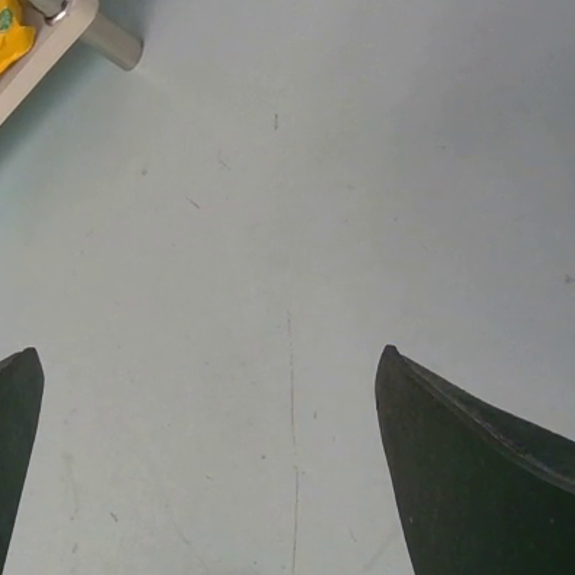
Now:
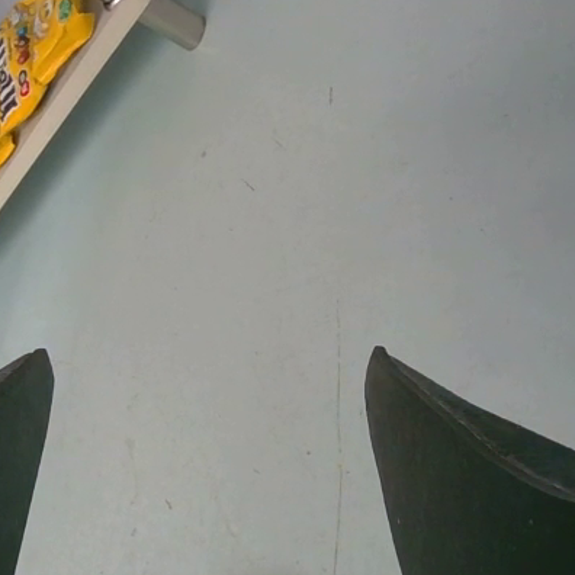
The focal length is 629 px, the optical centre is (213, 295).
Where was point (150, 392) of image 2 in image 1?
[90, 406]
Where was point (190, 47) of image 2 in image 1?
[128, 67]
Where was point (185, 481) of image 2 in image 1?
[132, 492]
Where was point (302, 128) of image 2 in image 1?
[248, 151]
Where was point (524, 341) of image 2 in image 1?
[467, 346]
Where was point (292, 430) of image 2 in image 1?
[246, 436]
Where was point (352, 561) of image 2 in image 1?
[311, 556]
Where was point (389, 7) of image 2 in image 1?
[332, 45]
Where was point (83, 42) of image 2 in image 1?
[21, 55]
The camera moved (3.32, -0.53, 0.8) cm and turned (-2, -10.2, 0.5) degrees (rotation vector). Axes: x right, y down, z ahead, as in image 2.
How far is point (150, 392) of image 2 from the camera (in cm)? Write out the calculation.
Match in image 1: (90, 406)
Lens distortion: small
Corrected for the turn = (90, 406) rotated by (2, 10.2, -0.5) degrees = (205, 382)
Shift in x = 205 − 150 = 55 px
Pixels from centre = 205 − 213 = -8 px
Depth = (focal length × move right − pixels from centre × move ahead) ÷ shift = (629 × 3.32 − (-8) × 0.8) ÷ 55 = (2088.28 − (-6.4)) ÷ 55 = 2094.68 ÷ 55 = 38.1 cm
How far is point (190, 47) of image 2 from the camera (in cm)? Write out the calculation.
Match in image 1: (128, 67)
Lens distortion: small
Corrected for the turn = (128, 67) rotated by (2, 10.2, -0.5) degrees = (238, 44)
Shift in x = 238 − 190 = 48 px
Pixels from centre = 238 − 213 = 25 px
Depth = (focal length × move right − pixels from centre × move ahead) ÷ shift = (629 × 3.32 − 25 × 0.8) ÷ 48 = (2088.28 − 20) ÷ 48 = 2068.28 ÷ 48 = 43.1 cm
